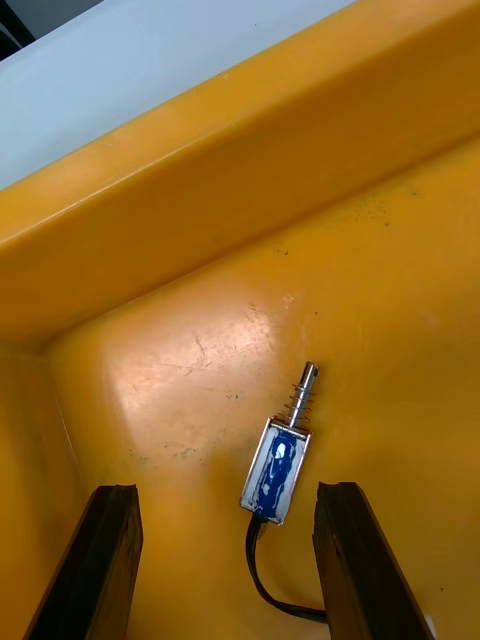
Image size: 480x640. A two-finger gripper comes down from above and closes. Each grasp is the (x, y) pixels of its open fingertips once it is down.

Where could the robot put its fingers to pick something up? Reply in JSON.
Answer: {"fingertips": [[236, 416], [340, 455]]}

